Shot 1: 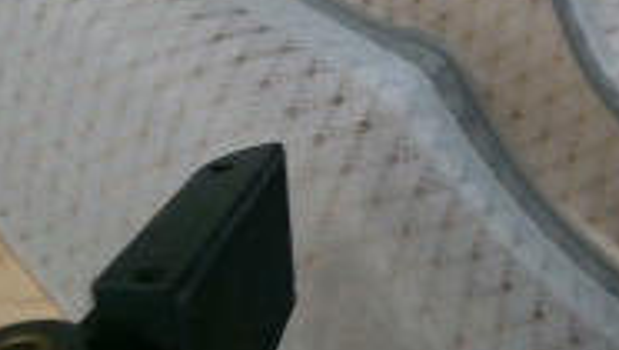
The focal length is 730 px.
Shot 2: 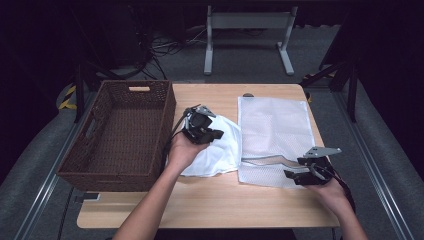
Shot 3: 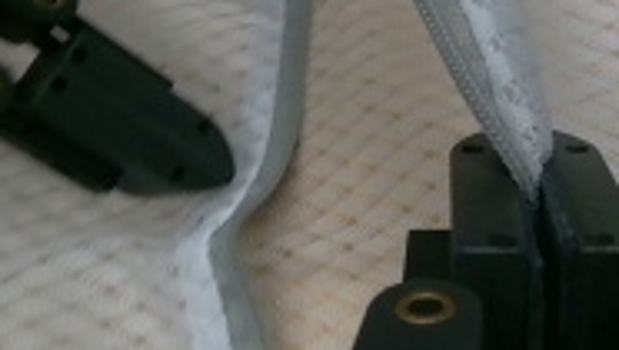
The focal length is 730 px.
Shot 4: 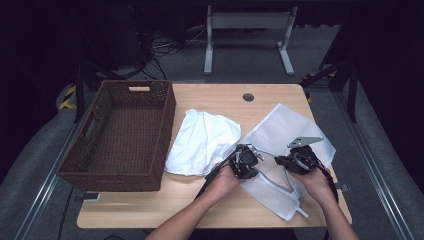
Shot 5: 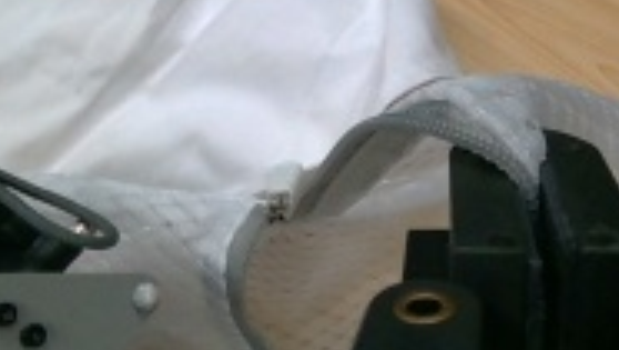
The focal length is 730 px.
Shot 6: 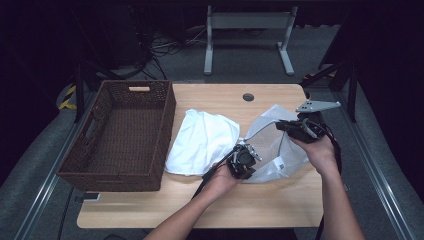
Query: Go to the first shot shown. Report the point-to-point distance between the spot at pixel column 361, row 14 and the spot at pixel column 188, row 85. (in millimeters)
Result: 36
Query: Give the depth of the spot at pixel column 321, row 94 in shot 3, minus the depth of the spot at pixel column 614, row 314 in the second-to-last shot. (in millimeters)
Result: 101
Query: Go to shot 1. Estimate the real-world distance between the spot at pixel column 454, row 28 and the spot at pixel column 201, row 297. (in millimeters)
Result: 94
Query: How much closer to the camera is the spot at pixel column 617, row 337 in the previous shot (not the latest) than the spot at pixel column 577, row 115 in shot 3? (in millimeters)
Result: 87
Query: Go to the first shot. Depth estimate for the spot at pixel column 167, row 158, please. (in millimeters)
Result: 134
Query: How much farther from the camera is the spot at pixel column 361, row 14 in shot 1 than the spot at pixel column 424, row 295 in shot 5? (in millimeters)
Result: 72
